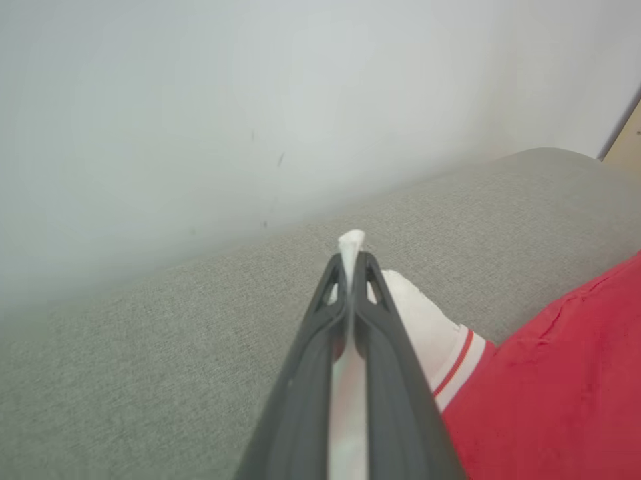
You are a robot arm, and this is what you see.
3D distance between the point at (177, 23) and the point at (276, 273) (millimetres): 235
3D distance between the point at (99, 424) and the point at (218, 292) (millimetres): 109
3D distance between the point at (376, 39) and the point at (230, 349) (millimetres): 388
